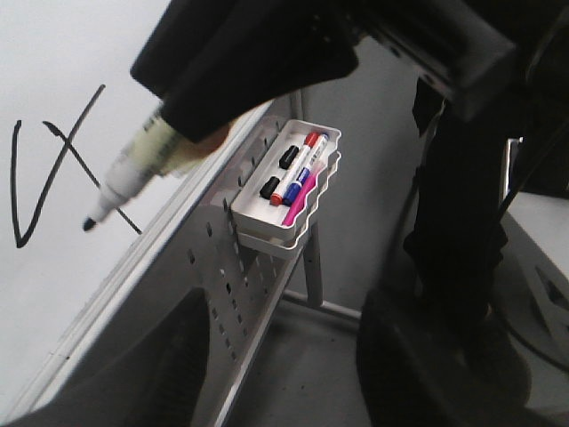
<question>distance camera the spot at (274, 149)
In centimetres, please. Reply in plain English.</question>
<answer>Maybe 62.5 cm.</answer>
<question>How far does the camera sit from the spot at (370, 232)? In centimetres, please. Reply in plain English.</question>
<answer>Estimated at 137.8 cm.</answer>
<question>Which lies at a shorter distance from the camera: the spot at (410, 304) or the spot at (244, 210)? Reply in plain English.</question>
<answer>Closer: the spot at (244, 210)</answer>
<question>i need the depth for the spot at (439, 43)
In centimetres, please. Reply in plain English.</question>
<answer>It's about 13.1 cm away.</answer>
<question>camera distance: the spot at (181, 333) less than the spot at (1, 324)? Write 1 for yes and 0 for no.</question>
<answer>1</answer>
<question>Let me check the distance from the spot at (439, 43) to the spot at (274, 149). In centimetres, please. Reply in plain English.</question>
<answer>Close to 49.8 cm.</answer>
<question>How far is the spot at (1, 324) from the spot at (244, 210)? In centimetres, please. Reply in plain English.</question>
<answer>Somewhere around 31.5 cm.</answer>
